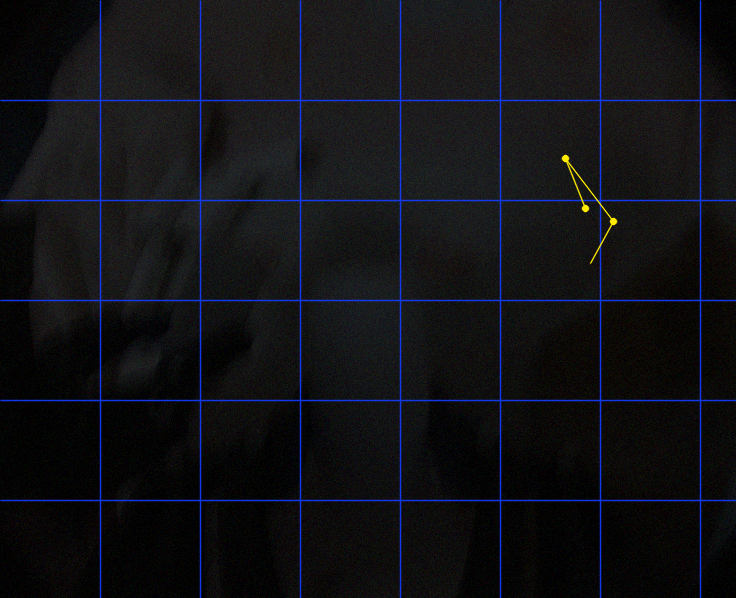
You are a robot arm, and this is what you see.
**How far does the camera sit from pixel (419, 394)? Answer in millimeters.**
Looks like 98 mm.

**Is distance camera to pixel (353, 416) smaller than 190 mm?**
Yes.

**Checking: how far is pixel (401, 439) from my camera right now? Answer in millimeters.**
I'd estimate 90 mm.

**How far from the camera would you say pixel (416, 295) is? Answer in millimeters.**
Depth: 106 mm.

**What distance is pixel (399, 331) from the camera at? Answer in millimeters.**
Estimated at 99 mm.

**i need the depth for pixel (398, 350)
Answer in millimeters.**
I'd estimate 97 mm.

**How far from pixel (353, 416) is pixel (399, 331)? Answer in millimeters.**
Roughly 33 mm.

